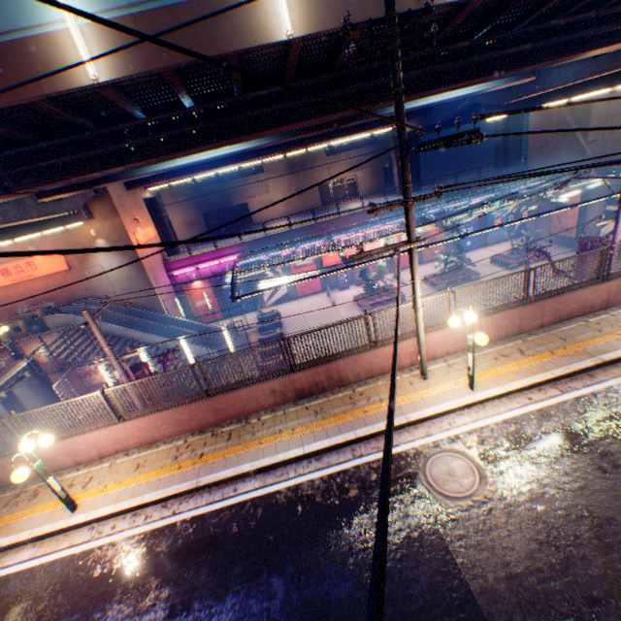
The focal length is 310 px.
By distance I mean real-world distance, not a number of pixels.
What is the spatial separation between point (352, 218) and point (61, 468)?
92.3ft

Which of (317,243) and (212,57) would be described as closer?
(212,57)

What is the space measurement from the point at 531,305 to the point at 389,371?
4.83 meters

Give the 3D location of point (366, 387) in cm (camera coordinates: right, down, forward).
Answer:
(170, 235, 945)

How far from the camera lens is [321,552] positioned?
5.92 metres

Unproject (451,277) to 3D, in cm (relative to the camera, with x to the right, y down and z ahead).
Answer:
(1271, -301, 2795)

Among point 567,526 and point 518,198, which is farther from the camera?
point 518,198

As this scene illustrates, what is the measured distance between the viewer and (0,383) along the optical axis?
15.9 m

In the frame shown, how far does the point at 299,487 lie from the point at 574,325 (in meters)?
9.71

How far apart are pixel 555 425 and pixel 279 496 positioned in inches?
258

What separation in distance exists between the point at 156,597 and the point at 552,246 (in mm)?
37908

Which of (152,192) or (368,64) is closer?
(368,64)

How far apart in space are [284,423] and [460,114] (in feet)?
97.0

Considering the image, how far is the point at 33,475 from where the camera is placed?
29.8 feet

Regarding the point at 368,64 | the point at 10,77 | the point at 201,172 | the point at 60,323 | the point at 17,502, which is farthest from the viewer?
the point at 201,172

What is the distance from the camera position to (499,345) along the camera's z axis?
9.77 m

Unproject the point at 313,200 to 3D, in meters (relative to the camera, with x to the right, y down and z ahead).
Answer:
(0.54, -17.51, 49.38)

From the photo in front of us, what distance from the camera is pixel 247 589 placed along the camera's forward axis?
5660 mm

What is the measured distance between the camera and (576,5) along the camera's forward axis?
10820 mm

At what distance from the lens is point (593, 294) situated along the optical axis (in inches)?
388

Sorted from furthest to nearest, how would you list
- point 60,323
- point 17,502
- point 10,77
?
point 60,323 > point 17,502 > point 10,77

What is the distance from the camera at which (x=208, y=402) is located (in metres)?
9.09

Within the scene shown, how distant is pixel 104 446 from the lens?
9.10 metres
